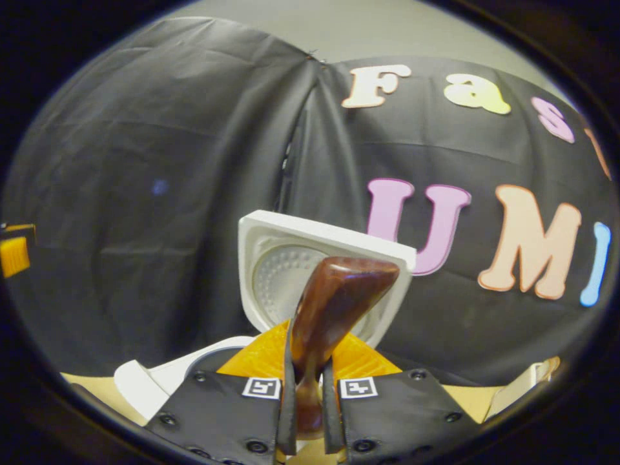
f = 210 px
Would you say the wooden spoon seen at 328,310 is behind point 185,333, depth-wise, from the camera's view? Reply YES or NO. NO
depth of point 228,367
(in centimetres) About 7.5 centimetres from the camera.
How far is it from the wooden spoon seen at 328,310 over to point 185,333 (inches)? About 33.6 inches, straight-line.
